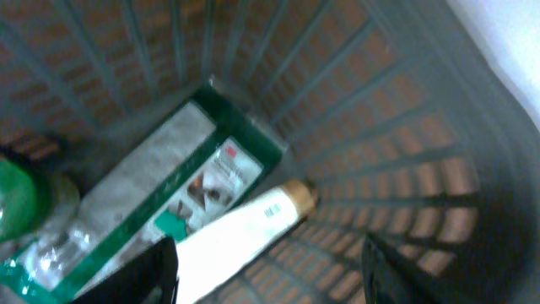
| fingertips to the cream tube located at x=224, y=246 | 21.7 cm. |
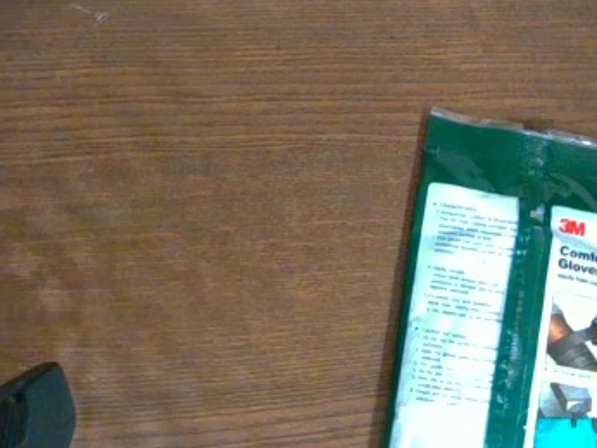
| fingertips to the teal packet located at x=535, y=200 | 24.8 cm. |
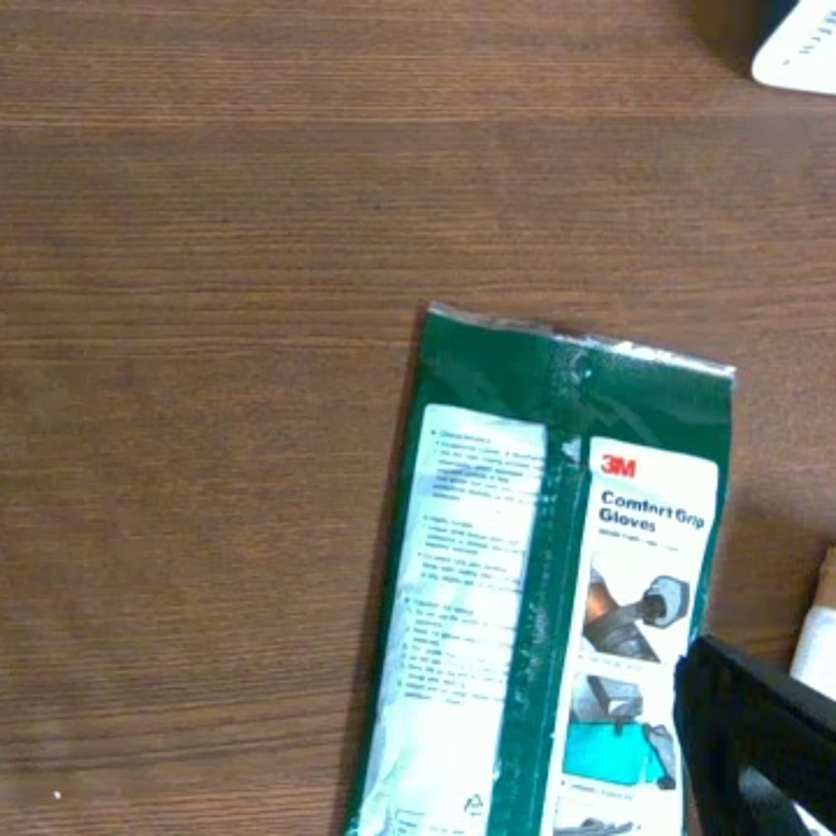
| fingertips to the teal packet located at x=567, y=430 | 24.9 cm. |
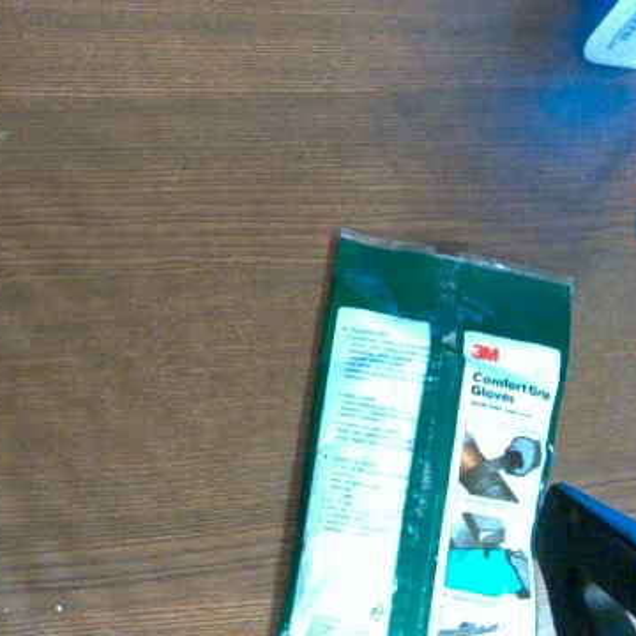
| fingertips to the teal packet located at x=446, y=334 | 24.6 cm. |
